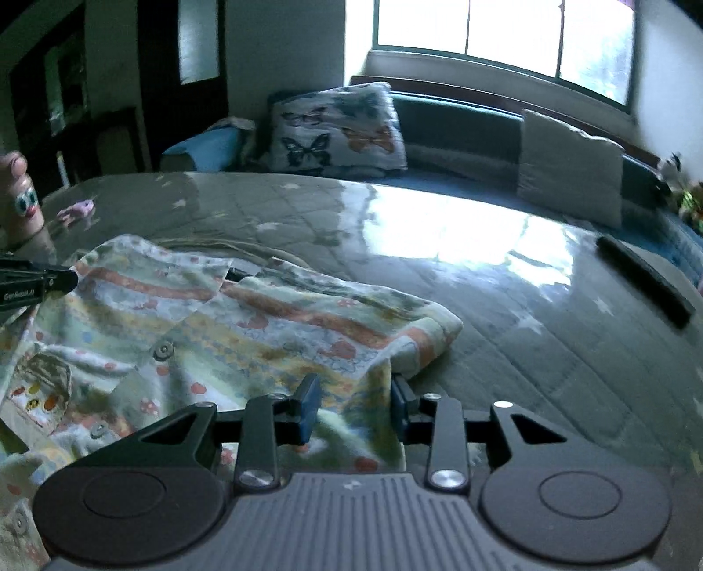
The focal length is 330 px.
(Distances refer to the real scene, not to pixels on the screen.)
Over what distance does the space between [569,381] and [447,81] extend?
237.3 centimetres

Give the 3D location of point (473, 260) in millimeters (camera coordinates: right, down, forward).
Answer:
(111, -39, 281)

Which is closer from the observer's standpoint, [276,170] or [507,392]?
[507,392]

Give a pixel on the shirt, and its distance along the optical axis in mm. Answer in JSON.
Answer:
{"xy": [264, 325], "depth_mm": 206}

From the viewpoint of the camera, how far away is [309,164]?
1.348 meters

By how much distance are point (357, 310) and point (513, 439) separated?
6.02 inches

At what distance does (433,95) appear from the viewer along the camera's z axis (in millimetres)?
1716

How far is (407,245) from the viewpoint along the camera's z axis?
0.295 m

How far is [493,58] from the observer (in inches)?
67.76

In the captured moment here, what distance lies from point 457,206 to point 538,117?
1.374m

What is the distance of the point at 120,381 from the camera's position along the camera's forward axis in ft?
0.540

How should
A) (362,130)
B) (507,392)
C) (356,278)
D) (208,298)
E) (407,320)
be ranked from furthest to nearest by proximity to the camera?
(362,130) → (356,278) → (208,298) → (407,320) → (507,392)

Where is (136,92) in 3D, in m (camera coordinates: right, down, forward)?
(-1.686, -1.663, 1.743)

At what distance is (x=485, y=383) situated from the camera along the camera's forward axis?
17.9cm

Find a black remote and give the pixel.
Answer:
[646,281]

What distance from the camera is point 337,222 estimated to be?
0.326 meters

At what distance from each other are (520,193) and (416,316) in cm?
153.9

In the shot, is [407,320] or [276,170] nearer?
[407,320]

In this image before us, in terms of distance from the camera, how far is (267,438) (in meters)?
0.069
